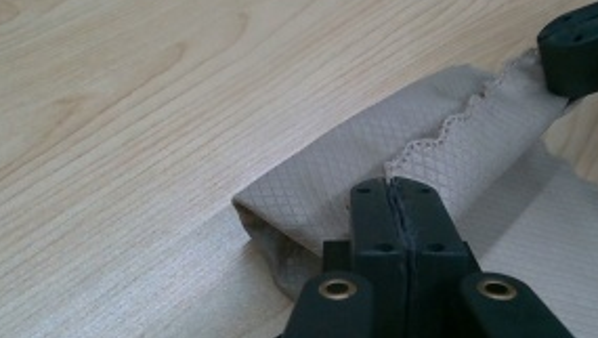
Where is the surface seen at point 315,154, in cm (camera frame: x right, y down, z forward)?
(0.5, -0.4, 13.4)

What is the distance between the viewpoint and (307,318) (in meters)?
0.065

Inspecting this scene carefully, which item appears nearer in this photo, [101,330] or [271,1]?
[101,330]

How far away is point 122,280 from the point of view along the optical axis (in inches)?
5.73

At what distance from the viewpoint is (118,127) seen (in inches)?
6.96

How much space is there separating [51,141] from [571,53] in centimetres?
18.0

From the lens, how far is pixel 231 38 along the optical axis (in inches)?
8.16

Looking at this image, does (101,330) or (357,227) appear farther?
(101,330)

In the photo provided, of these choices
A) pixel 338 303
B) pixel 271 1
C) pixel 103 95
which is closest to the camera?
pixel 338 303

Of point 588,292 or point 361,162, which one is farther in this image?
point 588,292

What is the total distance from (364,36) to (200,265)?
0.430 feet

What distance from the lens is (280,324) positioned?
0.141 metres

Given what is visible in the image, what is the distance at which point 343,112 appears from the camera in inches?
7.46

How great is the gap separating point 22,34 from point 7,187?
7.3 cm

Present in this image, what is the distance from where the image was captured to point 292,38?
21.1 cm

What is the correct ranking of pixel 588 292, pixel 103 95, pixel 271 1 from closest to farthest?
pixel 588 292 < pixel 103 95 < pixel 271 1

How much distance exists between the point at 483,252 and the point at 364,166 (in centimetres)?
6.9

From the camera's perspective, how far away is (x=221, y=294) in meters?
0.145

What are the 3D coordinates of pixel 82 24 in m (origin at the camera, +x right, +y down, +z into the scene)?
(-0.090, -0.061, 0.204)

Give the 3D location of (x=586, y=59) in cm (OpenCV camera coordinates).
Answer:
(9.2, -3.5, 13.9)

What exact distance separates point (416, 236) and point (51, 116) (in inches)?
5.91

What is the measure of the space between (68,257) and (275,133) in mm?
82

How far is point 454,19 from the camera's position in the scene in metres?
0.229
